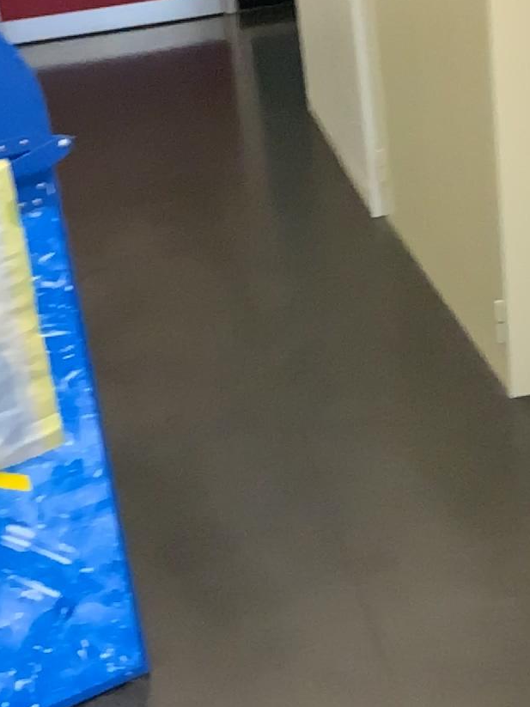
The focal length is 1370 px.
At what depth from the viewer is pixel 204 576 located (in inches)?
92.2

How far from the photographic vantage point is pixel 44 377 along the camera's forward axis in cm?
187

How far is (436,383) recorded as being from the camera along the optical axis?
2803 millimetres

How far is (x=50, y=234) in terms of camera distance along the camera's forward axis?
1.82 metres

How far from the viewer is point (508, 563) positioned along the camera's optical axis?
226cm

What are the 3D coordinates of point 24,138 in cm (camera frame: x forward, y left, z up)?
(174, 31, 27)

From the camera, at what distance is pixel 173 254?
351cm

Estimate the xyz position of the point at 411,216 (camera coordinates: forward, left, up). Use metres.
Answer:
(3.27, -0.35, 0.33)

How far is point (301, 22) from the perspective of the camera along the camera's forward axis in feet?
13.6

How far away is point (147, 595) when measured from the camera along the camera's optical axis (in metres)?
2.31

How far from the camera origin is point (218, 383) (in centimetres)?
290
